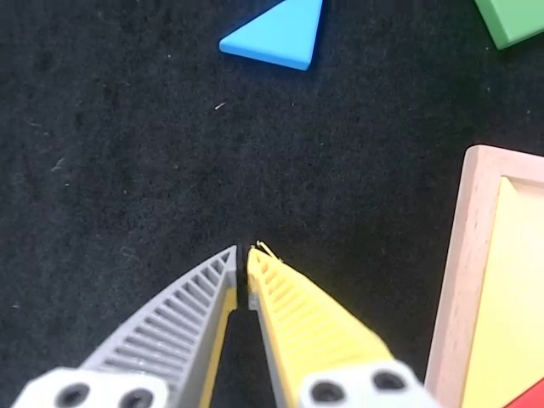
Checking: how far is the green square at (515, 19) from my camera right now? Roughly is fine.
15 centimeters
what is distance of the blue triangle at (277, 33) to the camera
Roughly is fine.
14 centimeters
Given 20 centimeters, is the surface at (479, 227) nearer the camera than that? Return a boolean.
true
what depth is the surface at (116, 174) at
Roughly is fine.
14 centimeters
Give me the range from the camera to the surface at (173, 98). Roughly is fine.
14 centimeters
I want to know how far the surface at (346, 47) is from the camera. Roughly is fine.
15 centimeters
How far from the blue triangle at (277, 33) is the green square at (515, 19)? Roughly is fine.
9 centimeters
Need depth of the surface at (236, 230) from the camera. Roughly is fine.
14 centimeters
